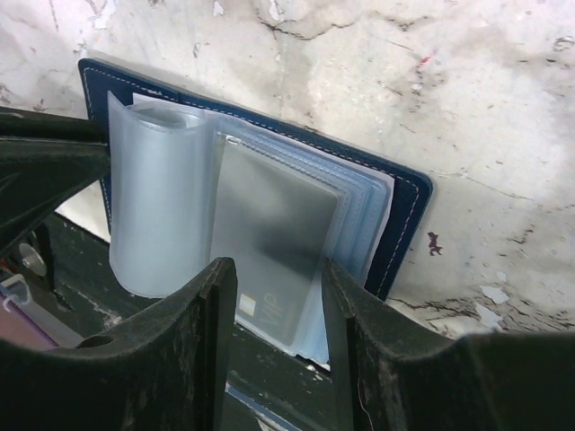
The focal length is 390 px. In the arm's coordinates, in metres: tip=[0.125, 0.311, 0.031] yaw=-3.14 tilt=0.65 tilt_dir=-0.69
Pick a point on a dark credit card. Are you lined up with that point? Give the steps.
Dark credit card: pixel (271, 215)
Spot straight below the gripper: (296, 250)
Error right in the picture ≈ -0.011 m
Error up in the picture ≈ 0.013 m
Picture right, in the arm's axes = (cos(yaw), sin(yaw)) = (cos(-3.14), sin(-3.14)) = (-1.000, -0.002)
Picture up, in the arm's axes = (-sin(yaw), cos(yaw)) = (0.002, -1.000)
Move = error right × picture right + error up × picture up = -0.011 × (-1.000, -0.002) + 0.013 × (0.002, -1.000) = (0.011, -0.013) m
Target = tip + move = (0.125, 0.311) + (0.011, -0.013) = (0.136, 0.298) m
Distance to move = √(0.011² + (-0.013)²) = 0.017 m
Lined up (within 0.02 m)? 0.017 < 0.02, so yes
